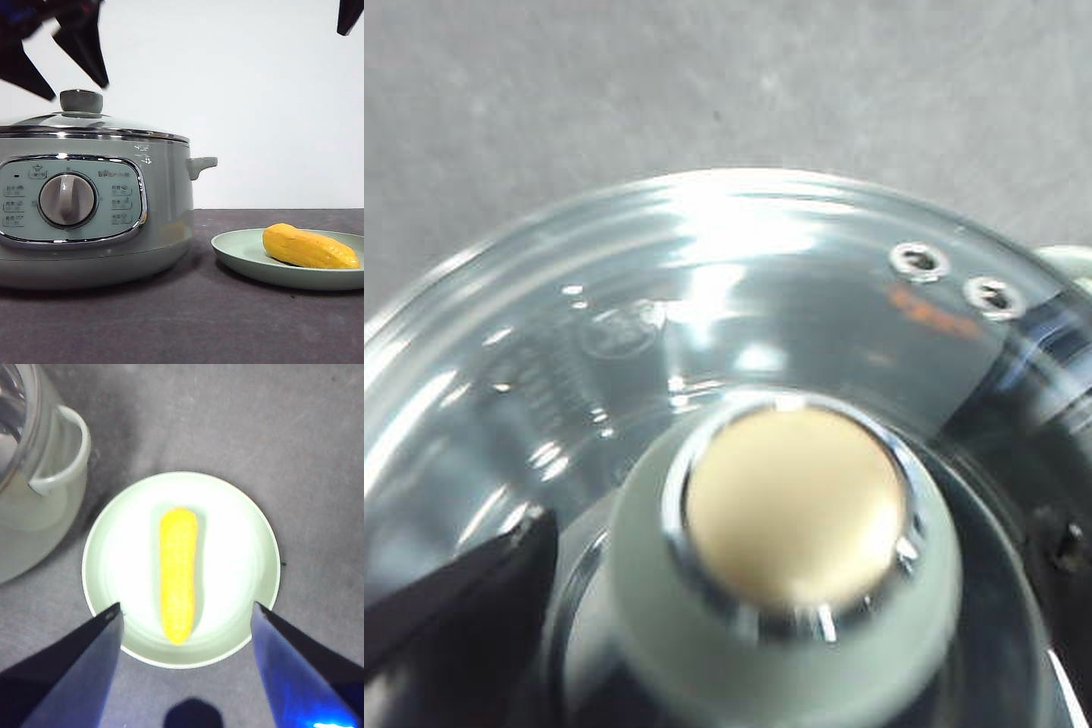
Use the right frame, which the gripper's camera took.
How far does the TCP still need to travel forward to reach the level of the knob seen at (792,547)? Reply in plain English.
The forward offset of the knob seen at (792,547) from the gripper's fingertips along the gripper's axis is 6 mm.

